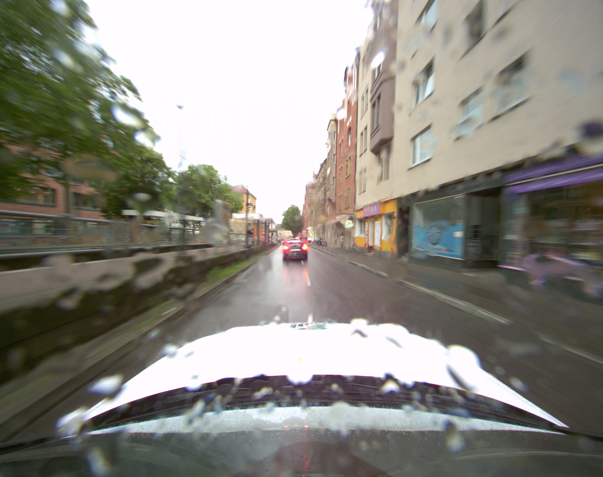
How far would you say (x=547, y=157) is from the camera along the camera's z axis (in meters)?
5.45

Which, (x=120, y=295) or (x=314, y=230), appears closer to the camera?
(x=120, y=295)

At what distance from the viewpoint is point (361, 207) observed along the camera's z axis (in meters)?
19.8

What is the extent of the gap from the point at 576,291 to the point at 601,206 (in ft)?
11.8

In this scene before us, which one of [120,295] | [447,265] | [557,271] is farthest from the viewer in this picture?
[447,265]

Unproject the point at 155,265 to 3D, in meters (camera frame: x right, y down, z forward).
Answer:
(-3.75, 0.70, 5.62)

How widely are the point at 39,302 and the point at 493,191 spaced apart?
35.4ft

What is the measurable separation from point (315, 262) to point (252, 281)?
22.8 feet

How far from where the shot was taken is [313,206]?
203ft

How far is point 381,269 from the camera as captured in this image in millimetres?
9986

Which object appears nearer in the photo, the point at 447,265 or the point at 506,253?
the point at 506,253

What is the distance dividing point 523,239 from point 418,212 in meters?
5.21

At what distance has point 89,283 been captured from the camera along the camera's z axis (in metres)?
3.48

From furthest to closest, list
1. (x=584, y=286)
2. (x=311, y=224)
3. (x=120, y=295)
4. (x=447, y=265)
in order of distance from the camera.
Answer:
1. (x=311, y=224)
2. (x=447, y=265)
3. (x=584, y=286)
4. (x=120, y=295)

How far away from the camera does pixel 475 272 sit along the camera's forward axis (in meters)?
8.03

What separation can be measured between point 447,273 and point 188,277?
8784 mm

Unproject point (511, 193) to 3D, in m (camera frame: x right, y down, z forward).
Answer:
(5.78, -1.20, 6.34)

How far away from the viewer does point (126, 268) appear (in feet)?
17.0

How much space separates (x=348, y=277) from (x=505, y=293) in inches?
188

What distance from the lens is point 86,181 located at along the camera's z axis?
31.7 metres

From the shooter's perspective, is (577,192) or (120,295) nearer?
(120,295)

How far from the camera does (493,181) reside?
6.87 m

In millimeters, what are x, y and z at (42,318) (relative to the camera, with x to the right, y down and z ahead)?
(-2795, 851, 2396)
